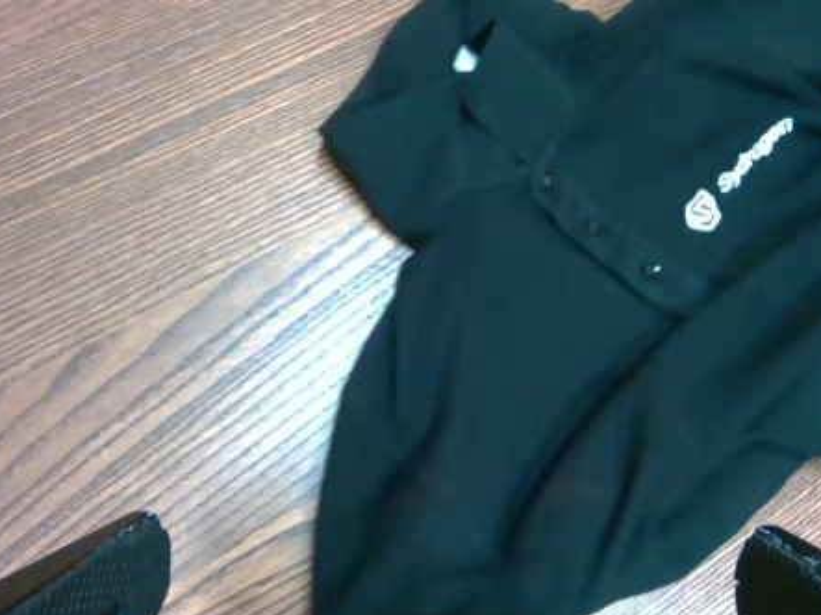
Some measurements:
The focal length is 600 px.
Prompt: Distance of the small white logo @ (705,215) from the gripper fingertips? Answer in a sentence.
Response: I estimate 29.1 centimeters.

Prompt: remaining fingertip advance to the white tag @ (466,58)? Tell me briefly.
Response: 29.7 centimeters.

Prompt: The white tag @ (466,58) relative to the end effector axis, up/down, as seen from the wrist camera? Tell me briefly.
Response: 6.3 centimeters up in the tool frame.

Prompt: I need to line up with the white tag @ (466,58). How far sideways? Answer in a sentence.
Response: My estimate is 0.5 centimeters right.

